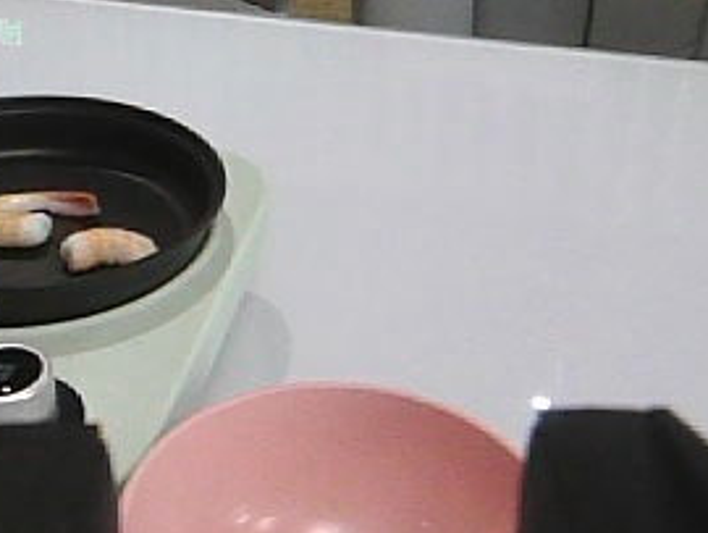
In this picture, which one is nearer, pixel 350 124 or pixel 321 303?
pixel 321 303

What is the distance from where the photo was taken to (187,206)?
0.542 m

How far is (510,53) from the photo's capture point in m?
0.882

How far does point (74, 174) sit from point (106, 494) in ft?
1.586

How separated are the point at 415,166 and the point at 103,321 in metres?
0.297

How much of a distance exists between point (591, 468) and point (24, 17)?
846 mm

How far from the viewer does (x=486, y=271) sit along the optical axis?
2.079ft

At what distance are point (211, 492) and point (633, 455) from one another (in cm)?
33.0

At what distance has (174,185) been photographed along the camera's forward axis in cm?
55.7

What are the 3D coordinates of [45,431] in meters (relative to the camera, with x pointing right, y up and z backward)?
(-0.025, -0.013, -0.105)

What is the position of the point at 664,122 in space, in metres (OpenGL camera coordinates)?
(0.190, 0.089, -0.799)

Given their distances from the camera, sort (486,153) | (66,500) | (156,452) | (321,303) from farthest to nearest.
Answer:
1. (486,153)
2. (321,303)
3. (156,452)
4. (66,500)

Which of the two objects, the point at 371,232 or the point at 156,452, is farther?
the point at 371,232

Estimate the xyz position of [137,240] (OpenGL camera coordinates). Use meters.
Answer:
(-0.086, 0.010, -0.511)

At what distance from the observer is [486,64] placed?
2.824 feet

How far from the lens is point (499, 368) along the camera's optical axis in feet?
1.860

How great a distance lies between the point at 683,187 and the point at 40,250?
0.375 m

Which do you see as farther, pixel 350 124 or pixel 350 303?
pixel 350 124

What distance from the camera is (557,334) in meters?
0.592

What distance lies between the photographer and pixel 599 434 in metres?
0.106

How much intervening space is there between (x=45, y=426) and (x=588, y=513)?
43mm

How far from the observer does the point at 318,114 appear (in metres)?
0.775

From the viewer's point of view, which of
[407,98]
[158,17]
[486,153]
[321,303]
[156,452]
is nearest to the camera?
[156,452]
